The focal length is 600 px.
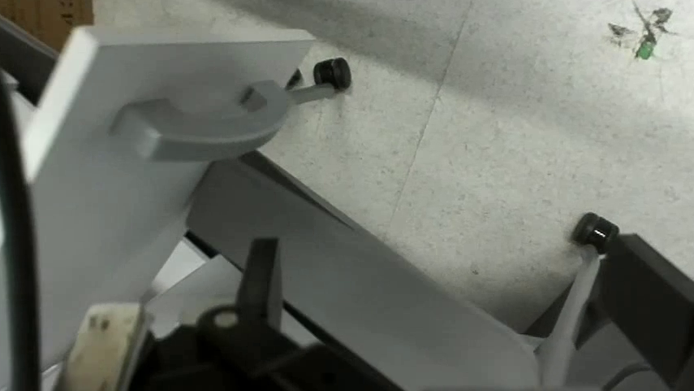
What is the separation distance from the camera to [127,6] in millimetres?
1085

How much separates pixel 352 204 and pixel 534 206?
0.992ft

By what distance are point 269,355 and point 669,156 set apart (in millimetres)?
917

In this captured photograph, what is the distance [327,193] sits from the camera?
1054 mm

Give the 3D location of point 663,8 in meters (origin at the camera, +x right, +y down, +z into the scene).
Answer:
(0.439, -0.259, 0.835)

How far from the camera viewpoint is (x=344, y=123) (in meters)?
1.015

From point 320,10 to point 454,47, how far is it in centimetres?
23.0

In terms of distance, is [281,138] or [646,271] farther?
[281,138]

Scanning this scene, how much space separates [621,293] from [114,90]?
0.172 meters

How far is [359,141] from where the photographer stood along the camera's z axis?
101.3cm

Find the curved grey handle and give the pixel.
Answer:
(209, 132)

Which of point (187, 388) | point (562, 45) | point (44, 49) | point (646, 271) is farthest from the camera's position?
point (562, 45)

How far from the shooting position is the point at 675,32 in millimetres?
838

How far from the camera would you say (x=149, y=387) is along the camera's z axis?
0.102 meters

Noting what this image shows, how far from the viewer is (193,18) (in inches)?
41.43

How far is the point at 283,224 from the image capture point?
0.380 metres

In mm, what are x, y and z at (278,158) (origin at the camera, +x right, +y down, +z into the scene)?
(-122, -67, 1063)

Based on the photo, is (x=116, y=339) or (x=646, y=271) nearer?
(x=116, y=339)
